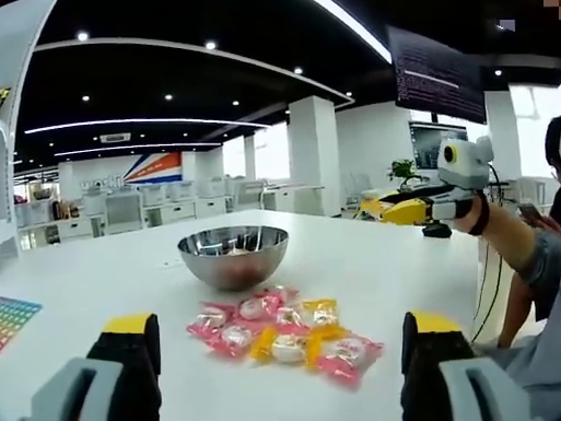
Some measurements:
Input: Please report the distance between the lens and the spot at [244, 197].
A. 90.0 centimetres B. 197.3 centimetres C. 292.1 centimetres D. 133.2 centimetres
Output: C.
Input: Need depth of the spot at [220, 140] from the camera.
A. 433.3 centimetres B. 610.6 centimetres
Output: B.
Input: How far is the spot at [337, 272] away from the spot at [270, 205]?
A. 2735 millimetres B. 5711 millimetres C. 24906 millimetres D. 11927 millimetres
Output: A.
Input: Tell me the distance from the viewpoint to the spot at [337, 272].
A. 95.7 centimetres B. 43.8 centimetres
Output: B.
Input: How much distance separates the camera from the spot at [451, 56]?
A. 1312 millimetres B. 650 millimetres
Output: B.
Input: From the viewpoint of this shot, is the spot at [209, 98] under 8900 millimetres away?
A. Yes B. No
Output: A.
